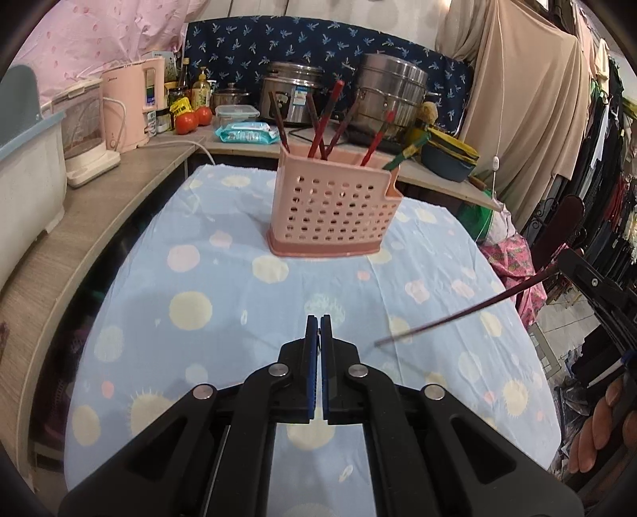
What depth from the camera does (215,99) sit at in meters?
0.833

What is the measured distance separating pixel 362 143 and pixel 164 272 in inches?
30.55

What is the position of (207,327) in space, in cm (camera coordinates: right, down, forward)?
(-12.1, 7.6, 23.9)

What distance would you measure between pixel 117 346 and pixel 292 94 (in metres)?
0.888

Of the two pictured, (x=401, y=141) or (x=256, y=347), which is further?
(x=401, y=141)

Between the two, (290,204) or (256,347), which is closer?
(256,347)

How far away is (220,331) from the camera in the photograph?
0.788ft

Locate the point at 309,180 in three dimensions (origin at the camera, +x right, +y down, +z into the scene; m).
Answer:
(-0.011, -0.091, 0.276)

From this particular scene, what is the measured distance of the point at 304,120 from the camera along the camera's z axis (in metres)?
0.839

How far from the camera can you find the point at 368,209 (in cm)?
33.2

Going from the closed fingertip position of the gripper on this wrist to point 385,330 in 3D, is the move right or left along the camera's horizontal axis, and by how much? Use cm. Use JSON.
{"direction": "right", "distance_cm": 8.2}

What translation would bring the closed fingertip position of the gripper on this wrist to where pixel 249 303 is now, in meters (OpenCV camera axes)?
(-0.081, 0.019, 0.144)

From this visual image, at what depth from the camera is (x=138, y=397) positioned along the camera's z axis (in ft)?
0.520

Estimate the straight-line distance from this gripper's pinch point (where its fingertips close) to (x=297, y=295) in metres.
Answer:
0.171

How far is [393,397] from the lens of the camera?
6.2 centimetres

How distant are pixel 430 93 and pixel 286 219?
88.1 cm

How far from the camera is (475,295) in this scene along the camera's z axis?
373 millimetres

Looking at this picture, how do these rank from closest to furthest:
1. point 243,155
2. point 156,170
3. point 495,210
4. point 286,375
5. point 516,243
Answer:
point 286,375
point 156,170
point 243,155
point 495,210
point 516,243

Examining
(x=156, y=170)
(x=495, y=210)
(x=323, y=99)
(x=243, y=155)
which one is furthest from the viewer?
(x=323, y=99)

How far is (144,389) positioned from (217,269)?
0.582ft

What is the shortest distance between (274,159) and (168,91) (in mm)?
609

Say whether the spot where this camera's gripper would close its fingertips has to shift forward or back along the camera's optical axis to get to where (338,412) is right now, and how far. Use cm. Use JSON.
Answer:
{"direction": "back", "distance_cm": 6.7}

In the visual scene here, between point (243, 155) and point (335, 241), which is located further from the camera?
point (243, 155)

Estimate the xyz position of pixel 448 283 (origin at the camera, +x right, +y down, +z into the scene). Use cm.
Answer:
(22.5, 4.4, 38.1)

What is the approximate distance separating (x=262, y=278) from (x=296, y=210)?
0.317 ft

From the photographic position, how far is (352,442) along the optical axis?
0.182m

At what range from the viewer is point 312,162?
25.8cm
